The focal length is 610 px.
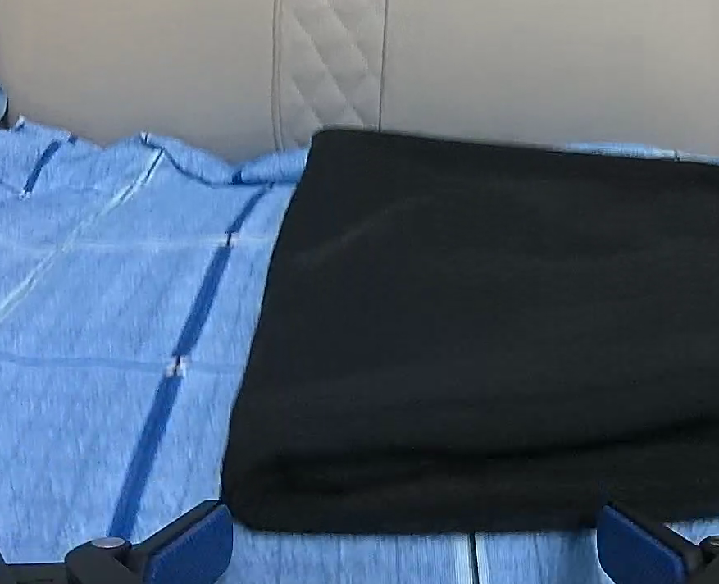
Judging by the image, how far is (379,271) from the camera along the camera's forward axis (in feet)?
0.79

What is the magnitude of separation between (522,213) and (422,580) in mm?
181

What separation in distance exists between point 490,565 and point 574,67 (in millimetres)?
409

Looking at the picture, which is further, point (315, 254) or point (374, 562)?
point (315, 254)

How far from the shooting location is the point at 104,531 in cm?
16.0

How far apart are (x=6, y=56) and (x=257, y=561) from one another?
571mm

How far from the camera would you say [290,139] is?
474 millimetres

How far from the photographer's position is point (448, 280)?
230mm

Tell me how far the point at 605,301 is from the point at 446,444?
98mm

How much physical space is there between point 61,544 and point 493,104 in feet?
1.35

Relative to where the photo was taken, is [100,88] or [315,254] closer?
[315,254]

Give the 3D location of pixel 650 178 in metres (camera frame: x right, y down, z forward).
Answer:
(0.160, -0.067, 0.313)

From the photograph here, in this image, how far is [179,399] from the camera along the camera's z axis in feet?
0.69

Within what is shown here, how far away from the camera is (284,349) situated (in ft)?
0.68

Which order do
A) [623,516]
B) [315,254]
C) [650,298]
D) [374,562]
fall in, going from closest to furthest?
[623,516], [374,562], [650,298], [315,254]

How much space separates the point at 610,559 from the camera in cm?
12.4

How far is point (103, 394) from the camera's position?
0.21 metres

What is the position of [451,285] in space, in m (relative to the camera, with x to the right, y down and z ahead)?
(0.034, -0.002, 0.227)

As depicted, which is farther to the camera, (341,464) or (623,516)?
(341,464)

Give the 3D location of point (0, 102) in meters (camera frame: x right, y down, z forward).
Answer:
(-0.344, -0.188, 0.498)

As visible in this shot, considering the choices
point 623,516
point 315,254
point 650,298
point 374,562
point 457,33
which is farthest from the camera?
point 457,33

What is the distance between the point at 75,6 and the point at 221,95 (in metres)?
0.19

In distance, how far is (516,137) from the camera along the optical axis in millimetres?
458
